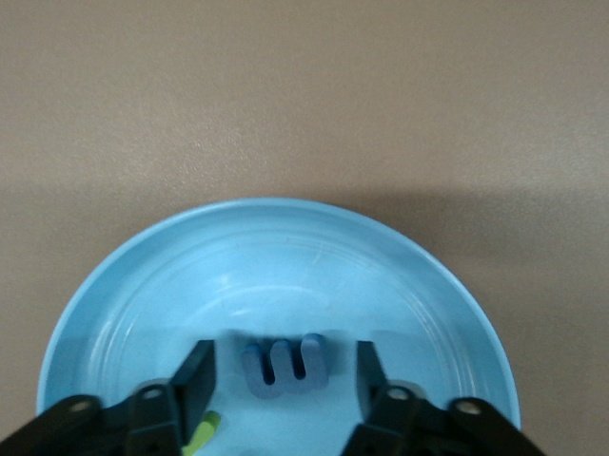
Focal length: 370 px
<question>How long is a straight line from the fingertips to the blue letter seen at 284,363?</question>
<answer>0.2 inches</answer>
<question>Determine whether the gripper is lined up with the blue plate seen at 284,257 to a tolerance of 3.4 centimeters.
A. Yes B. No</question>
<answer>B. No</answer>
